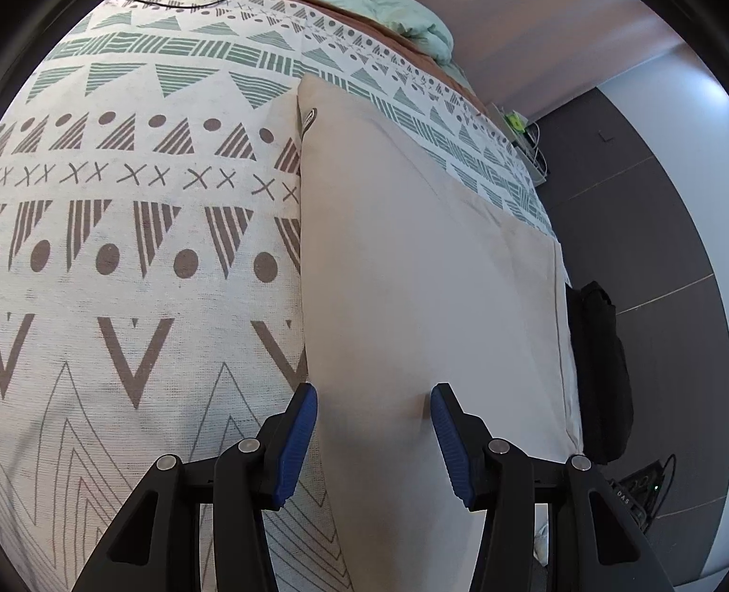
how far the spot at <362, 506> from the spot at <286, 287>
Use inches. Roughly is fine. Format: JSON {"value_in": 5}
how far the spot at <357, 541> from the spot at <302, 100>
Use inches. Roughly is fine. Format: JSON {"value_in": 12}
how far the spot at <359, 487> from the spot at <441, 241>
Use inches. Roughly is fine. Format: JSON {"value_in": 6}
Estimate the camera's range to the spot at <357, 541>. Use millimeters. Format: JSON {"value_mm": 101}
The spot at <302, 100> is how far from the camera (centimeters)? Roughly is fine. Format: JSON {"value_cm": 21}
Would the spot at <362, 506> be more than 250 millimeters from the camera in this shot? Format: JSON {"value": false}
